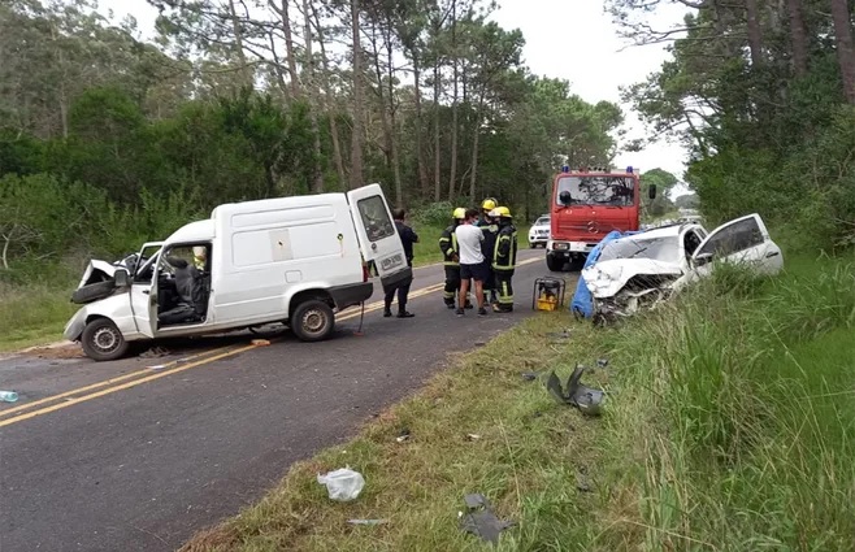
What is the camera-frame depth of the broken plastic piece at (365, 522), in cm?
362.1
